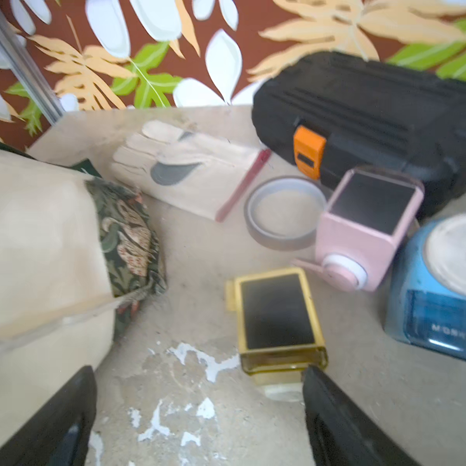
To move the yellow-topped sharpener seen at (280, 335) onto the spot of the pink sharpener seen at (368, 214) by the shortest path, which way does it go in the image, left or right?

right

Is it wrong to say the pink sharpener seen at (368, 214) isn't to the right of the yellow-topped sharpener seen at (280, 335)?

yes

